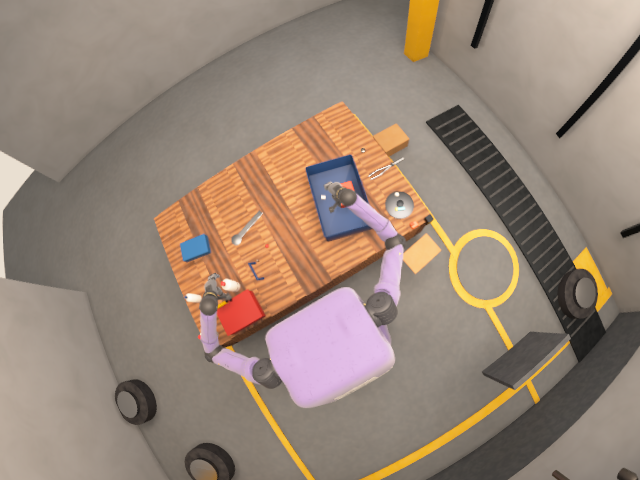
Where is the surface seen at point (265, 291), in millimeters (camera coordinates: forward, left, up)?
(1801, 329, -311)

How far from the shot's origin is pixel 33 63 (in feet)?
5.036

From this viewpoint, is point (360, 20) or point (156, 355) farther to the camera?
point (360, 20)

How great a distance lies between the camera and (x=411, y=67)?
2.534m

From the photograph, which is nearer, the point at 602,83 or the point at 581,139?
the point at 602,83

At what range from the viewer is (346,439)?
6.175 feet

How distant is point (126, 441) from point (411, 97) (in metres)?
3.916

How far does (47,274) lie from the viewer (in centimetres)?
255.6

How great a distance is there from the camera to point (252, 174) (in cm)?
199.6

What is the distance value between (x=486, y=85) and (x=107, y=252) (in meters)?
3.868

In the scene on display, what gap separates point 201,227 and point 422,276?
1582 mm

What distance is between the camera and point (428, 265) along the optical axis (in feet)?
6.914

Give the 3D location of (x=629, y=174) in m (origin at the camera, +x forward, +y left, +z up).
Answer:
(1.243, -2.062, 0.436)

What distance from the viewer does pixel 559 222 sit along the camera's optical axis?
2.030 metres

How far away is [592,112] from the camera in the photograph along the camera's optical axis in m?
1.321

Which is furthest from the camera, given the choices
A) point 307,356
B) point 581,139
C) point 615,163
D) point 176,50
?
point 176,50

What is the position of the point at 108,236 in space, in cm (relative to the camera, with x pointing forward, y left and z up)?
(252.1, 209.7, 3.5)

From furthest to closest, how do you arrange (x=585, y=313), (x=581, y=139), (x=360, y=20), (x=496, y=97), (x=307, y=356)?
1. (x=360, y=20)
2. (x=496, y=97)
3. (x=585, y=313)
4. (x=581, y=139)
5. (x=307, y=356)

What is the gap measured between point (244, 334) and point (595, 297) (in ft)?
8.967

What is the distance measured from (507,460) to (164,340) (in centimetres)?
273.4

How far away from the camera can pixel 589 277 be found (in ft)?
5.779

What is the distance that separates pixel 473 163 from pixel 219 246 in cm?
203.6

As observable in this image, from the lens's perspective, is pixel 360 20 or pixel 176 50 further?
pixel 360 20
